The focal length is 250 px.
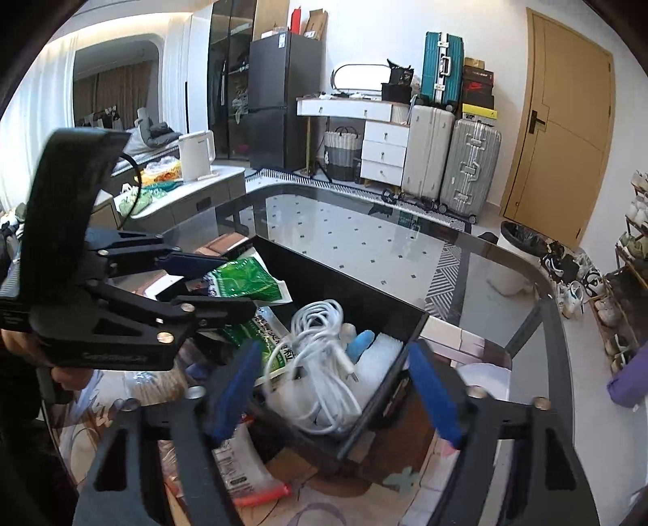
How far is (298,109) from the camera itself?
178.3 centimetres

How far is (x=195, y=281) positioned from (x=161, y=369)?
104 mm

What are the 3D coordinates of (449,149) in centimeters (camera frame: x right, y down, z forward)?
(80.0, -92.4, 144.3)

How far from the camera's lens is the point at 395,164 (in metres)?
1.70

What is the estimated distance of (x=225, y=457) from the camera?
0.376 ft

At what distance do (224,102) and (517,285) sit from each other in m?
3.09

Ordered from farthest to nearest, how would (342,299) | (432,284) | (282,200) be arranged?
(282,200) → (432,284) → (342,299)

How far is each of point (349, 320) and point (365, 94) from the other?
85.23 inches

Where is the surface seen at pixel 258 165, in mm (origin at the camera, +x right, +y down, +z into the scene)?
(-810, -1201, 2314)

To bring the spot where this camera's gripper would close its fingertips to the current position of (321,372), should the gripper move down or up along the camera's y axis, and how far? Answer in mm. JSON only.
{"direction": "down", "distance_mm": 21}

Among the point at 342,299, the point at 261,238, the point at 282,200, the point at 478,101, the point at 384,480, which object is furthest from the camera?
the point at 478,101

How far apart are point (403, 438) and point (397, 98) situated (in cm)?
198.1

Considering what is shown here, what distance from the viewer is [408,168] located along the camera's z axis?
166.3cm

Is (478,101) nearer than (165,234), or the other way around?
(165,234)

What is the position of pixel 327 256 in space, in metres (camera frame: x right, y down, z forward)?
(-0.012, -0.036, 0.374)

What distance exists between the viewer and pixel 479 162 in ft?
4.42

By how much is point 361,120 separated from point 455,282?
200.8cm

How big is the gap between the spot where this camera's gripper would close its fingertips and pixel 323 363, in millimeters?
30

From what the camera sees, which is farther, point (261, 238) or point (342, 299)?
point (261, 238)

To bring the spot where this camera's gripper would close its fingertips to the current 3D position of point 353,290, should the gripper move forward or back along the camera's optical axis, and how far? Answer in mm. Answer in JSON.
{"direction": "forward", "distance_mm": 64}

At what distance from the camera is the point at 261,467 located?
4.73 inches

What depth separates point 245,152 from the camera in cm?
235.3

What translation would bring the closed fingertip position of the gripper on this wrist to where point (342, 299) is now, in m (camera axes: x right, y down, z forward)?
(0.004, -0.021, 0.075)

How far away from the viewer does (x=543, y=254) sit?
30.98 inches

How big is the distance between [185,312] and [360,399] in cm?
11.7

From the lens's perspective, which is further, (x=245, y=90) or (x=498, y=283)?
(x=245, y=90)

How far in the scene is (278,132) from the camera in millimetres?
1957
